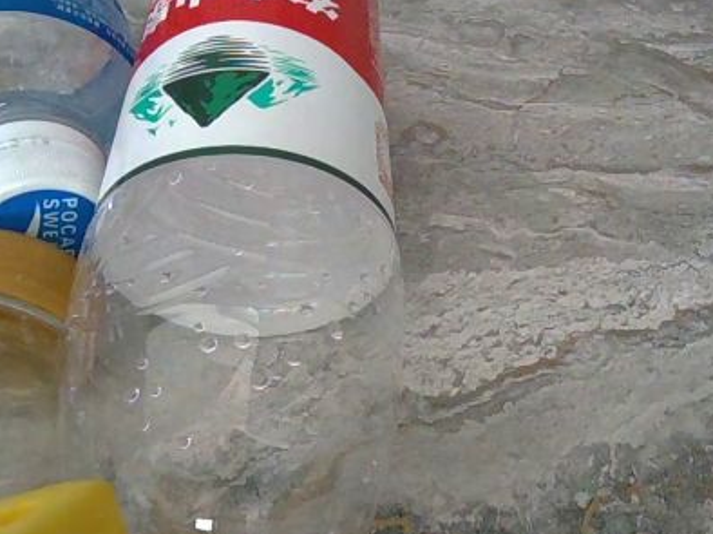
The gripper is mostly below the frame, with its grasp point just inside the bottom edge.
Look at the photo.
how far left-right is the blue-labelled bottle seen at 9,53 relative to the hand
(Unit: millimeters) left: 106
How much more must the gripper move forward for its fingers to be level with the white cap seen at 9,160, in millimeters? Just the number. 75
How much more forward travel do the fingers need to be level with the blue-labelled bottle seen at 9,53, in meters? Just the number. 0.10
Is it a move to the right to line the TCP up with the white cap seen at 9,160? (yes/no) No
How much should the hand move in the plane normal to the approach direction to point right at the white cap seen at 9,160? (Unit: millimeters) left: 98, up: 24
